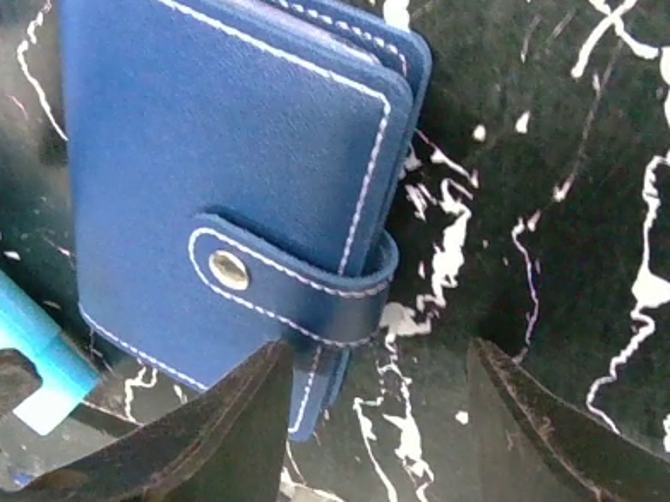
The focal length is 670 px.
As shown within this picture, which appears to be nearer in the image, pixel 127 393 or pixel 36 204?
pixel 36 204

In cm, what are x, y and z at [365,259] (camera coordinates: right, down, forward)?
(0.6, 0.2, 13.1)

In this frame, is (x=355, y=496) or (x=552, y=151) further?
(x=355, y=496)

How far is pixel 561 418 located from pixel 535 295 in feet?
0.14

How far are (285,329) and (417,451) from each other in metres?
0.06

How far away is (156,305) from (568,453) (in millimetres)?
112

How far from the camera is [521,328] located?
0.14 m

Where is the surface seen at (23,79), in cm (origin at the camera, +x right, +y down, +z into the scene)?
(-7.8, -4.3, 17.4)

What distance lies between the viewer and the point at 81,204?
16.2 cm

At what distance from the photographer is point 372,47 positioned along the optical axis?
0.12m

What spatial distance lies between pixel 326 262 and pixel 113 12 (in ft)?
0.20

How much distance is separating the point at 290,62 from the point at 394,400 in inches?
3.66

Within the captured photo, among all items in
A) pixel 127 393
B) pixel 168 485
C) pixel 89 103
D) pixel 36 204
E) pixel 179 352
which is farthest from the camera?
pixel 127 393

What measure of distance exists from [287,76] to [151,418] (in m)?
0.16

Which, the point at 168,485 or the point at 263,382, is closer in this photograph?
the point at 168,485

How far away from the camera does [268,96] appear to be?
0.12 metres

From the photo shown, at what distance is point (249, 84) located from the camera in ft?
0.39

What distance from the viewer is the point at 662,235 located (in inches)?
4.49

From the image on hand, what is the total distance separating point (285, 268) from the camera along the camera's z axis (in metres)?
0.13

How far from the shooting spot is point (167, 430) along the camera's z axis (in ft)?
0.31

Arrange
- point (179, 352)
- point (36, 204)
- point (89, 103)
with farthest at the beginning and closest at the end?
point (36, 204) → point (179, 352) → point (89, 103)

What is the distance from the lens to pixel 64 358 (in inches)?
8.64

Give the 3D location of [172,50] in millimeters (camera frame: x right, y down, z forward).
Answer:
(-29, -36, 122)
